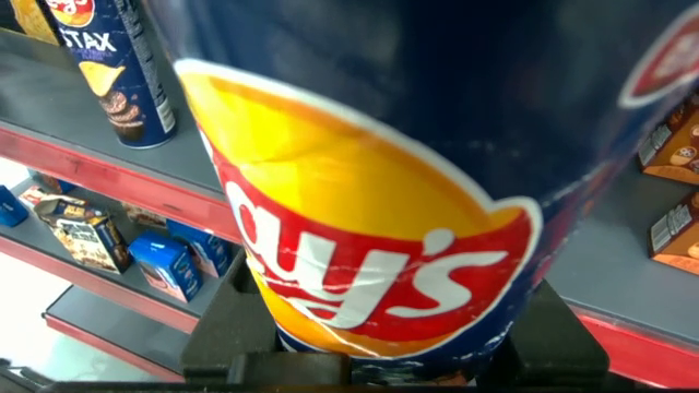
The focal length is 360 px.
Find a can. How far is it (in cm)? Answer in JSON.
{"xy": [101, 28], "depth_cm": 31.2}
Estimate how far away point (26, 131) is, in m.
0.42
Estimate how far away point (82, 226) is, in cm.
65.0
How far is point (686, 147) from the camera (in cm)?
36.5
